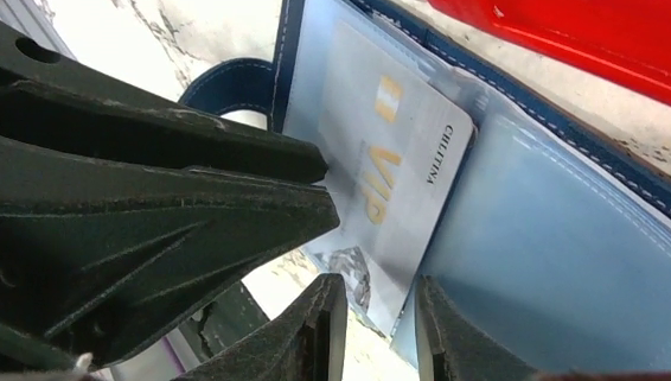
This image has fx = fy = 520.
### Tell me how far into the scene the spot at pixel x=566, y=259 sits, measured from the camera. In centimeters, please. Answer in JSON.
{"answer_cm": 11}

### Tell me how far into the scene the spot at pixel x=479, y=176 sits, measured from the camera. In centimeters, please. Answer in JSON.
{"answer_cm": 12}

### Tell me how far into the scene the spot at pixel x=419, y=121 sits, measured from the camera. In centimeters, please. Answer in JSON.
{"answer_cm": 13}

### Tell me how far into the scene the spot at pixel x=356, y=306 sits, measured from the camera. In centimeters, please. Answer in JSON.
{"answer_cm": 18}

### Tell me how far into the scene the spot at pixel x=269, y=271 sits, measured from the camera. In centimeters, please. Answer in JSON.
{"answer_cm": 25}

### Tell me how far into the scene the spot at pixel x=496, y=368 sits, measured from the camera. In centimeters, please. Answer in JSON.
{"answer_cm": 7}

